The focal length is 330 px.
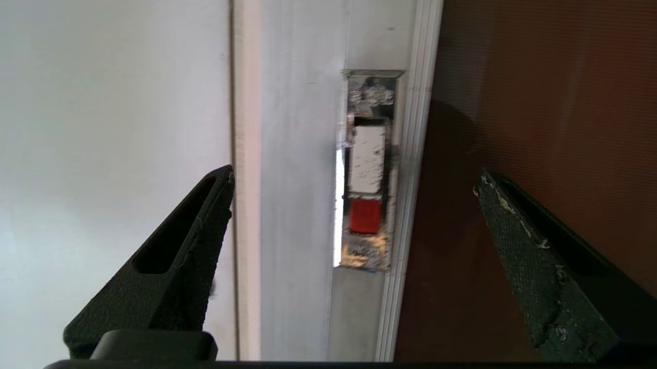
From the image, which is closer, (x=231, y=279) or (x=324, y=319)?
(x=324, y=319)

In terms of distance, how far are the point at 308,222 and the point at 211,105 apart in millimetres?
274

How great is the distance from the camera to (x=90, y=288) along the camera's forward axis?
0.49m

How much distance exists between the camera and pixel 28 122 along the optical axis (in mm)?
436

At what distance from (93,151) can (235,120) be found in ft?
0.69

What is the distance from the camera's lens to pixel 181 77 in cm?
37.5

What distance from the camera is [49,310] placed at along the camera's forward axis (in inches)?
20.25

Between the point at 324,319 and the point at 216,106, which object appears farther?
the point at 216,106

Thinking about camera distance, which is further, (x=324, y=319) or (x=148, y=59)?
(x=148, y=59)

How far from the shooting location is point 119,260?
46.2 centimetres

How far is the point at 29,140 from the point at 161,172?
201 mm

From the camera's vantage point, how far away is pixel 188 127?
1.282ft

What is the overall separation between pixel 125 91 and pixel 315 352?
0.38 meters

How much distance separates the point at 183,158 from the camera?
0.40 m

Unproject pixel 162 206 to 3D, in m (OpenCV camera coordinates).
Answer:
(-0.213, 0.026, 0.424)

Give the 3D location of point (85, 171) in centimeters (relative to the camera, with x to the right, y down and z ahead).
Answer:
(-32.3, -2.0, 43.7)

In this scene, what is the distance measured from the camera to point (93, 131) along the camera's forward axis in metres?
0.42

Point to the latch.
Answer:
(366,169)
